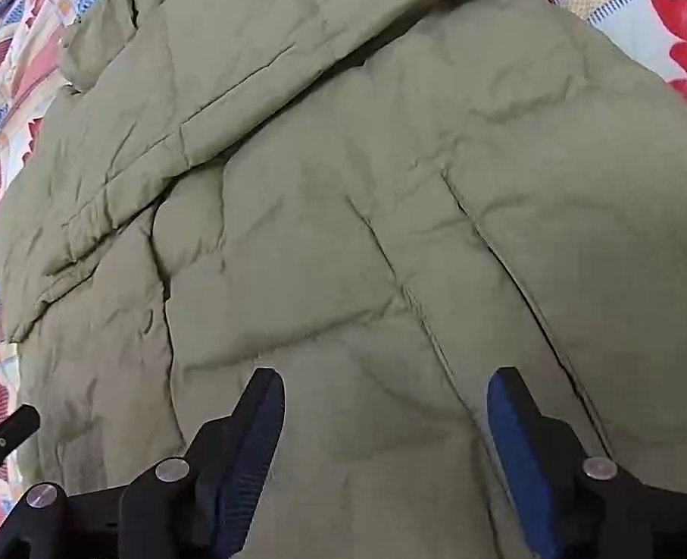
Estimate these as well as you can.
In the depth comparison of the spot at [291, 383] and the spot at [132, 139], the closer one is the spot at [291, 383].
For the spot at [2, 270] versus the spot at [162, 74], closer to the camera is the spot at [162, 74].
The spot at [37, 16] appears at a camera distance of 18.2 inches.
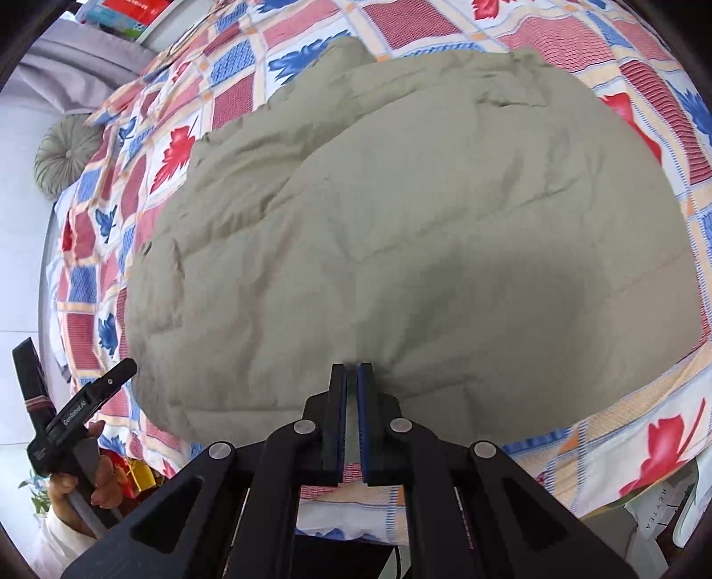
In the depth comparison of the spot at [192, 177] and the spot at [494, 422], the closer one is the spot at [494, 422].
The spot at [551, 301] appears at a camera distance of 3.8 inches.
